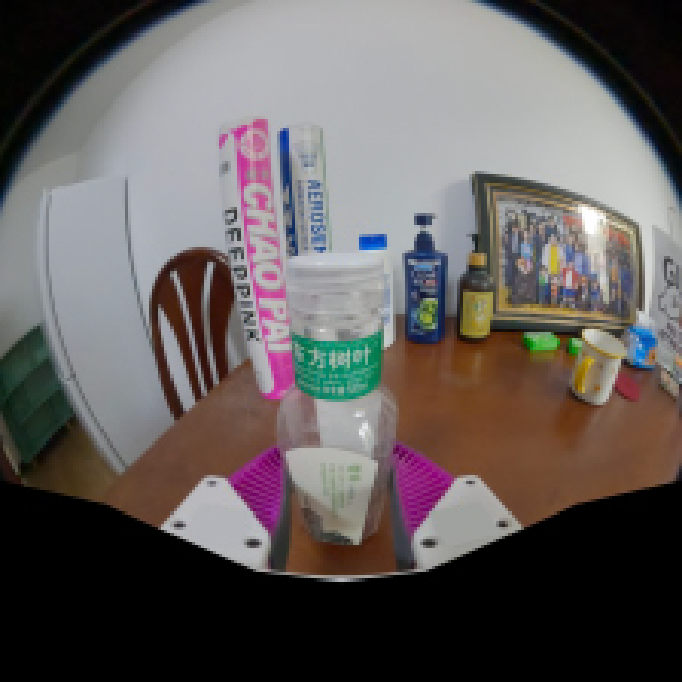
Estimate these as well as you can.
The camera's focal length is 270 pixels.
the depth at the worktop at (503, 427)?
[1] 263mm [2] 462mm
[1] 263mm
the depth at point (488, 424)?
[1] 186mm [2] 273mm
[2] 273mm
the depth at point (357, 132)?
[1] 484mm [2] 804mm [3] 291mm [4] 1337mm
[1] 484mm
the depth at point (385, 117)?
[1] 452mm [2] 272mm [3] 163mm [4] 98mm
[1] 452mm
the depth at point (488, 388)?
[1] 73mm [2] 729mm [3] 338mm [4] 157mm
[3] 338mm
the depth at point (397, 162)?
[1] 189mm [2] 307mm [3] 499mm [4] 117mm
[3] 499mm
